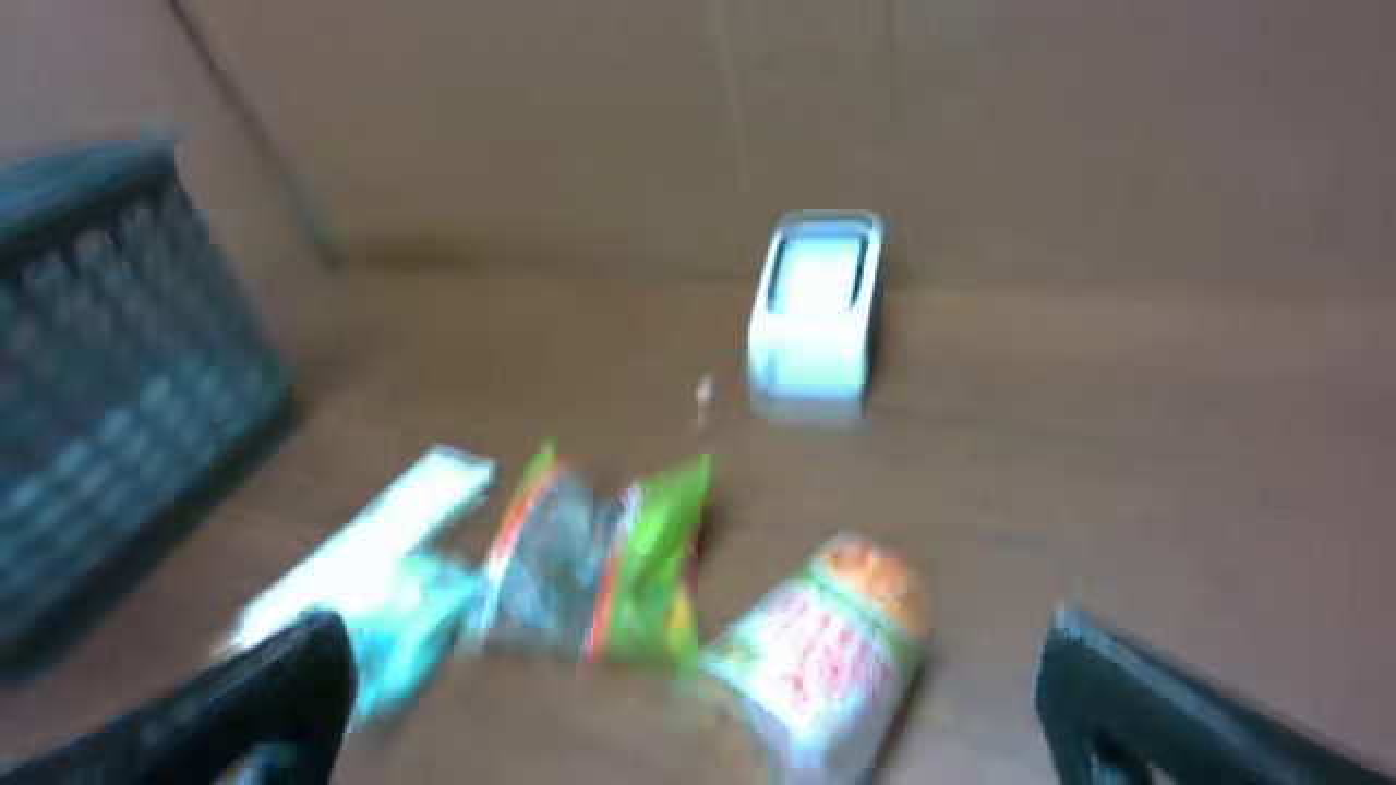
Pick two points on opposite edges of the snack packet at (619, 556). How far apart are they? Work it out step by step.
Physical size ≈ 12.2 cm
Opposite edges: (492, 547), (690, 562)
Apparent size = √((690 - 492)² + (562 - 547)²) = 199 px
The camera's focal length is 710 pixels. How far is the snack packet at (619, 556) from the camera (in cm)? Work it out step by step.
Depth = focal length · physical size / apparent size = 710 · 12.2 / 199 = 43.5 cm
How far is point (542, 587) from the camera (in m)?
0.427
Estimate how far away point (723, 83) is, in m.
0.597
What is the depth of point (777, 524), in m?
0.474
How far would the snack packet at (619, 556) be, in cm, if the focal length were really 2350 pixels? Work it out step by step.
Depth = focal length · physical size / apparent size = 2350 · 12.2 / 199 = 144.1 cm
